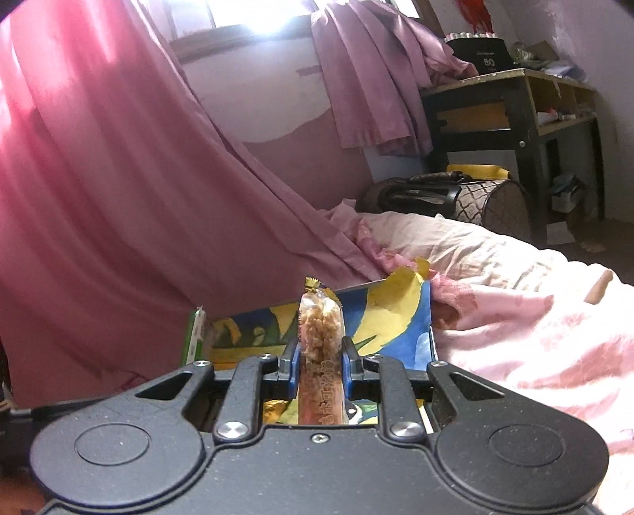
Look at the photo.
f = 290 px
The estimated depth of the spot at pixel (487, 147) from the camera is 58.3 cm.
The spot at pixel (558, 393) sits 18.4 cm from the camera.
Looking through the camera, the spot at pixel (114, 125) is about 38.5 cm away.
The range from the camera to the spot at pixel (364, 275) is 46.1 cm.
The image puts the spot at pixel (159, 44) at a depth of 33.0 cm.
The spot at pixel (252, 160) appears at a camera distance of 48.0 cm.
